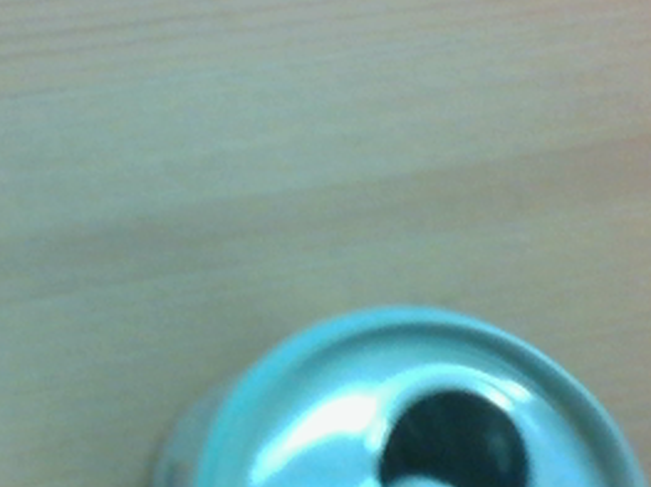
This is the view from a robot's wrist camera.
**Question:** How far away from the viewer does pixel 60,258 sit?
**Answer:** Approximately 32.1 cm.

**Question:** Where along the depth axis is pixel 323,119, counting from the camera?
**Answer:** Approximately 33.8 cm.

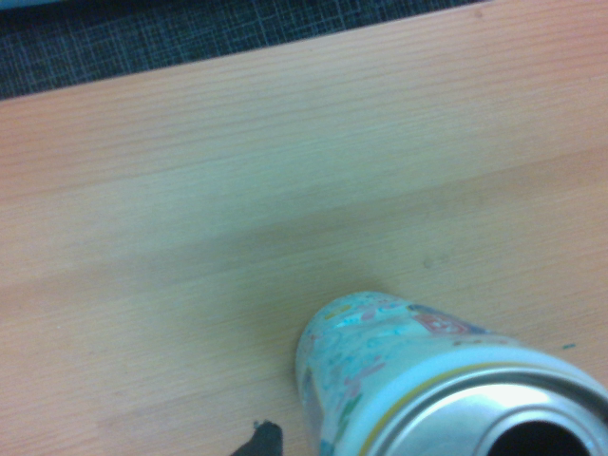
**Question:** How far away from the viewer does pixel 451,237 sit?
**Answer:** Approximately 22.3 cm.

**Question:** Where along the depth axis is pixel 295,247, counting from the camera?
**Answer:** Approximately 21.8 cm.

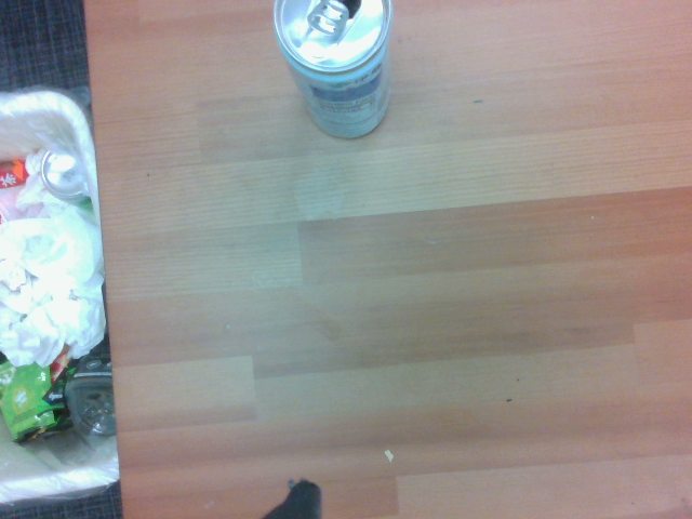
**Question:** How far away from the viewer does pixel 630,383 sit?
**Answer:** Approximately 42.1 cm.

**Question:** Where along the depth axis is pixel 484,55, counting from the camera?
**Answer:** Approximately 43.4 cm.

